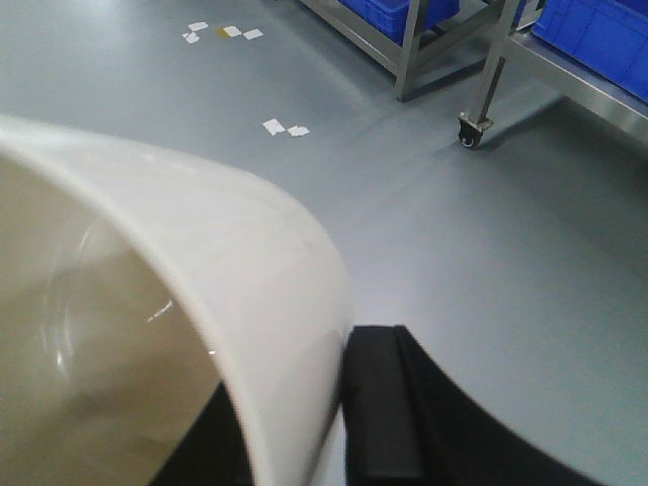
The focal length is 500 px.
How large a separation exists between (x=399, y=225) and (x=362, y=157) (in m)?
0.268

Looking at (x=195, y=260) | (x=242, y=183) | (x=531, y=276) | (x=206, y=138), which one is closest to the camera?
(x=195, y=260)

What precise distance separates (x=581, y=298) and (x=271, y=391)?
1.310m

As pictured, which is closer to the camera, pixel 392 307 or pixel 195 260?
pixel 195 260

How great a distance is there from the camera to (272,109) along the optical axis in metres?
1.624

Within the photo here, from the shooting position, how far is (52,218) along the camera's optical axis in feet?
0.553

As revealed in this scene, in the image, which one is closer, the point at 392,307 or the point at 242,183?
the point at 242,183

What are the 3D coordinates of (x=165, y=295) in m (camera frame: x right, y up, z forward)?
(-0.056, -0.025, 0.180)

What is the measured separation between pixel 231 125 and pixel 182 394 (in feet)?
4.807

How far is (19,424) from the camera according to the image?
17.5cm

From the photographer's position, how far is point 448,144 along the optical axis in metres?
1.543

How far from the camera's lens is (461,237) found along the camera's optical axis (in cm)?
132.6

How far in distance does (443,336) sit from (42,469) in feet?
3.507

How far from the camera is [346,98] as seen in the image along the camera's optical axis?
65.56 inches

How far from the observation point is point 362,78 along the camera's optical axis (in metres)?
1.730

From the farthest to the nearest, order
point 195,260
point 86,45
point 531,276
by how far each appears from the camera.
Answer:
point 86,45 > point 531,276 > point 195,260

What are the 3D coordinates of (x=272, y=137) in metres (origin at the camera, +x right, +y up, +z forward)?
(-0.149, 0.271, 1.546)

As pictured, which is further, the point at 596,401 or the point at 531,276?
the point at 531,276

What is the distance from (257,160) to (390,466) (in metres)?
1.435

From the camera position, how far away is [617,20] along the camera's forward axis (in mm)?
1100

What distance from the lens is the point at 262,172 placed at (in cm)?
145.2

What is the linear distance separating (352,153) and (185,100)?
1.920ft

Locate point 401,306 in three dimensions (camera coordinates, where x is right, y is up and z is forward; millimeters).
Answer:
(193, -196, 1199)
